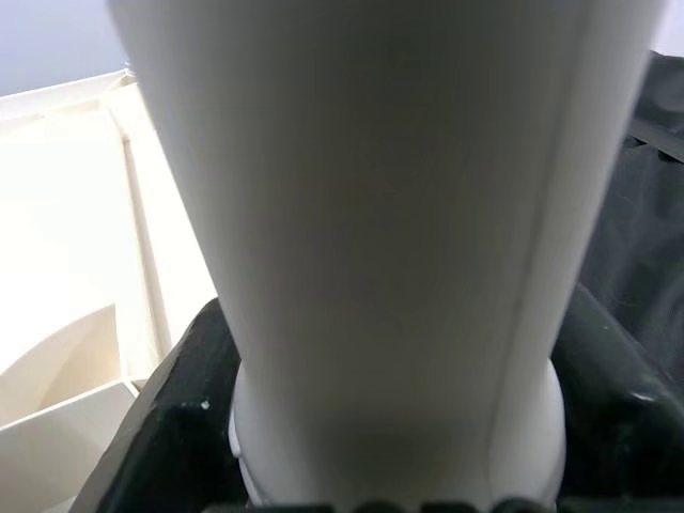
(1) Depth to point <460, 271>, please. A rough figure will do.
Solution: 5 cm.
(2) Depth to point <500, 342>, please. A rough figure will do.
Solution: 6 cm.
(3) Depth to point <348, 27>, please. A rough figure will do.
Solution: 4 cm.
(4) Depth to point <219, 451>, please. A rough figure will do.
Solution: 6 cm.
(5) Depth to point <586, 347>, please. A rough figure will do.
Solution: 6 cm.
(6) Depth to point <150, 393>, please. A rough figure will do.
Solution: 6 cm.
